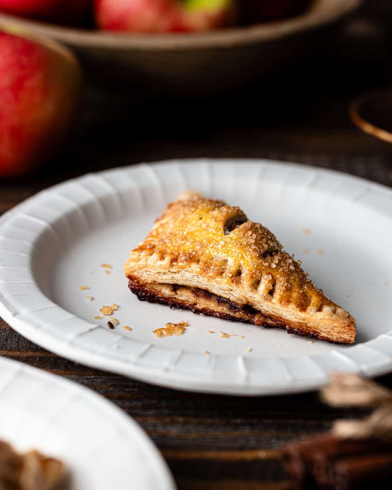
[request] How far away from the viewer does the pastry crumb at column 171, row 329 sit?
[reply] 39.9 centimetres.
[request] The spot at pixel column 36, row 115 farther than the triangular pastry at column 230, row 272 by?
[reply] 12.9 centimetres.
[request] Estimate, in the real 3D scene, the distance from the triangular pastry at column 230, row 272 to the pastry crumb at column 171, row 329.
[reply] 4.0 centimetres.
